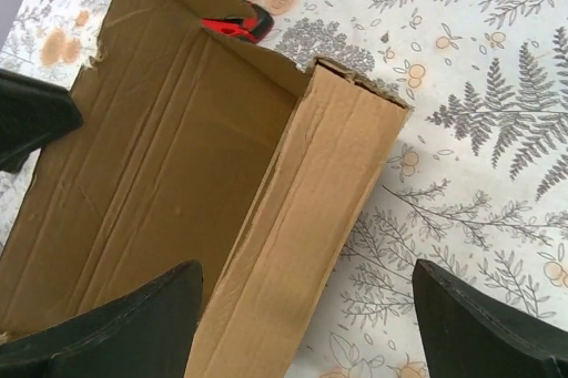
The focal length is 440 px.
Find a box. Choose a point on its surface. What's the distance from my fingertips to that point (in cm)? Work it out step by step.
Where the fingertips would meet: pixel (306, 270), depth ≈ 14.9 cm
Box: pixel (223, 156), depth ≈ 23.0 cm
Forward = object depth - fingertip depth = 23.0 - 14.9 = 8.1 cm
Right of the fingertips ≈ -4.5 cm
Down from the fingertips ≈ -5.0 cm
Total distance = √(forward² + right² + down²) = √(8.1² + (-4.5)² + (-5.0)²) = 10.5 cm
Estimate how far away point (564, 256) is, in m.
0.232
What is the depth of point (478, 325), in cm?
9.1
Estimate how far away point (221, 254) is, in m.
0.244
